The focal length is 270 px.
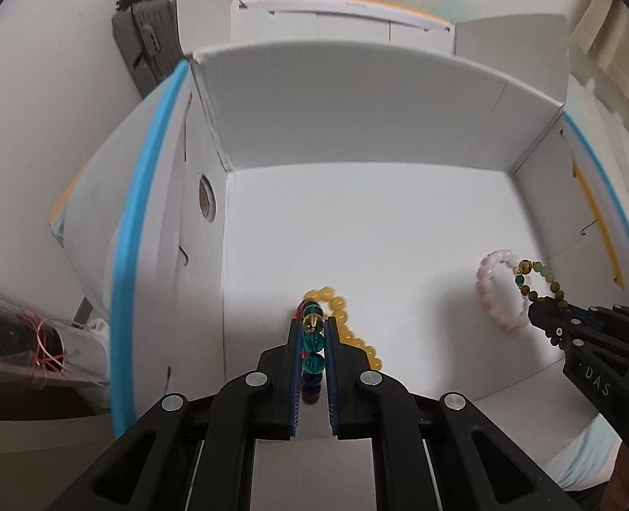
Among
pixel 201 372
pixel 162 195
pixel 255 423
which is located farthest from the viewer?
pixel 201 372

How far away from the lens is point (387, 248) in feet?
0.68

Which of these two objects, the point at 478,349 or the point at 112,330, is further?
the point at 478,349

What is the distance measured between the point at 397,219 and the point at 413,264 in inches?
1.60

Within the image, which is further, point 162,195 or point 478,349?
point 478,349

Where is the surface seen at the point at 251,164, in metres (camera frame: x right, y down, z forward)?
(-0.055, -0.081, 0.225)

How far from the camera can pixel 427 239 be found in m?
0.21

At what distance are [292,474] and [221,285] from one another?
0.490ft

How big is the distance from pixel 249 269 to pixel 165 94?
134 mm

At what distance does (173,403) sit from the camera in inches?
2.37

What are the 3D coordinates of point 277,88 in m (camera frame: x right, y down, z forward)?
(-0.025, -0.114, 0.158)

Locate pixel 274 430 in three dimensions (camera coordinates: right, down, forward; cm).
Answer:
(-1.0, 4.6, 6.0)

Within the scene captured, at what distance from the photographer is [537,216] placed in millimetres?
226

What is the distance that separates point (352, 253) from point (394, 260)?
0.110 feet

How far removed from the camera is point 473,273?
0.665 feet

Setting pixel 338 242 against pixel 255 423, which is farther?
pixel 338 242

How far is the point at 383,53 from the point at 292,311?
18.9cm

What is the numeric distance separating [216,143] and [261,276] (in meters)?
0.11

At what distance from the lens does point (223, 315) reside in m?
0.18

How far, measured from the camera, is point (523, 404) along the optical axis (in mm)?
161

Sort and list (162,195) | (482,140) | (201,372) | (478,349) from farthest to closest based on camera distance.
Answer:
1. (482,140)
2. (478,349)
3. (201,372)
4. (162,195)

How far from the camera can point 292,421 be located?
0.202ft

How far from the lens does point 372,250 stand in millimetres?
206
